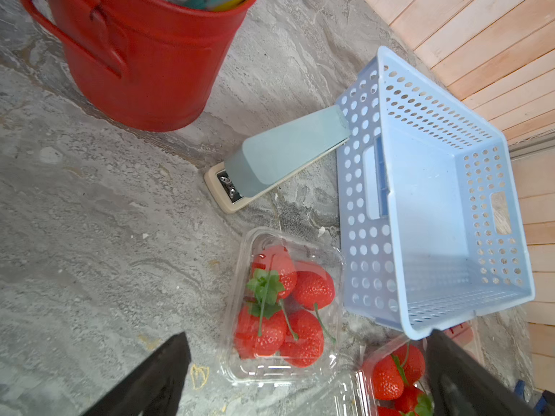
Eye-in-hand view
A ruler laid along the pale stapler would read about 141mm.
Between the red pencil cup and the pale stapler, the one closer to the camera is the red pencil cup.
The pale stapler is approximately 35mm in width.
